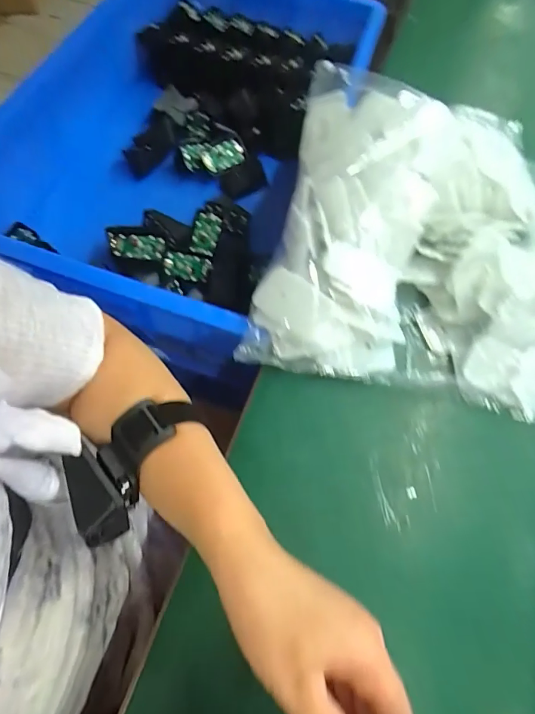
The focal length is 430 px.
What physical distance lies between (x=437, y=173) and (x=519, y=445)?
250 mm

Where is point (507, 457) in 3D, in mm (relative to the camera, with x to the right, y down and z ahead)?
(194, 78, 382)

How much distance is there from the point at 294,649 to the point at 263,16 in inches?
32.79

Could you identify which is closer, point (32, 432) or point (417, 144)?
point (32, 432)

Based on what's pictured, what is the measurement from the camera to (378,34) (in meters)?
0.60

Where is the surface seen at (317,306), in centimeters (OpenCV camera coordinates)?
(4.3, -4.7, 38.0)

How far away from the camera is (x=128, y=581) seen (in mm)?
405

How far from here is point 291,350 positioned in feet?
1.25

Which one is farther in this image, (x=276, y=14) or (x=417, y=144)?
(x=276, y=14)

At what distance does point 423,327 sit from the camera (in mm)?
430

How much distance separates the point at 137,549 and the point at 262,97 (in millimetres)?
616

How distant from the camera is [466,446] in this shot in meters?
0.38

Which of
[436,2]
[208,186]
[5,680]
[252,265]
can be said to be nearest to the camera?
[5,680]

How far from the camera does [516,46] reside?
2.127 feet

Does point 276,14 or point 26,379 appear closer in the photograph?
point 26,379

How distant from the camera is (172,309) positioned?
394 mm

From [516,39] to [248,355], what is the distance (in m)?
0.69

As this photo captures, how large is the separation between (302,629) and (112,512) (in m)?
0.12

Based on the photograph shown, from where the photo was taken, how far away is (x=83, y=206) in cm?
58.8

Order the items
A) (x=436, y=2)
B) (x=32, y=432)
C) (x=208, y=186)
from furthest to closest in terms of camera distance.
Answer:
1. (x=436, y=2)
2. (x=208, y=186)
3. (x=32, y=432)

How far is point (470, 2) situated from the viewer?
865mm

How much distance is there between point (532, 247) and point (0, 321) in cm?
44.8

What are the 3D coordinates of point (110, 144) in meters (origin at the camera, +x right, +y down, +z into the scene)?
(-0.226, -0.306, 0.573)
